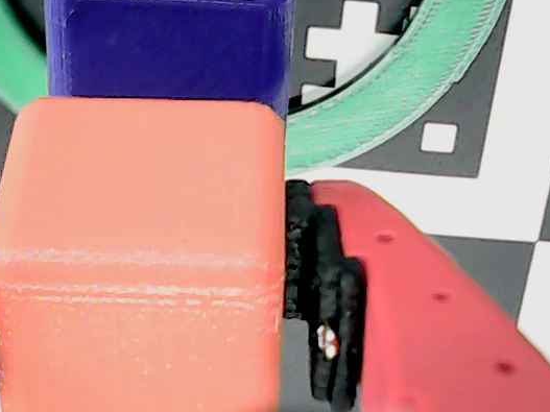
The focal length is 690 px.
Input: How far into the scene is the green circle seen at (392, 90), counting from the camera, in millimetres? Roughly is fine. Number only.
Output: 95
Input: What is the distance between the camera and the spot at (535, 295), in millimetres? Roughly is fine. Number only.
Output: 110
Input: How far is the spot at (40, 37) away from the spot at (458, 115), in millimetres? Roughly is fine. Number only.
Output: 60
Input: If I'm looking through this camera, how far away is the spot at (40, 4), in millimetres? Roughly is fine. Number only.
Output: 92
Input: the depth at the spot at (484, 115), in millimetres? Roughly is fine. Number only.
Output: 96
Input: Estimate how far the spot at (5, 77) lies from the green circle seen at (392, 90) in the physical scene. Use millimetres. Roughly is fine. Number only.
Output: 55
